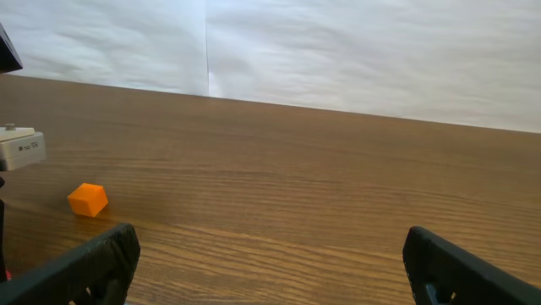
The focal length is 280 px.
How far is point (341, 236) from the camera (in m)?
0.319
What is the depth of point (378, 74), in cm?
55.8
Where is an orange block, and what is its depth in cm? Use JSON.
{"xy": [89, 201], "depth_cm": 30.9}
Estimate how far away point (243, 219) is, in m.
0.332
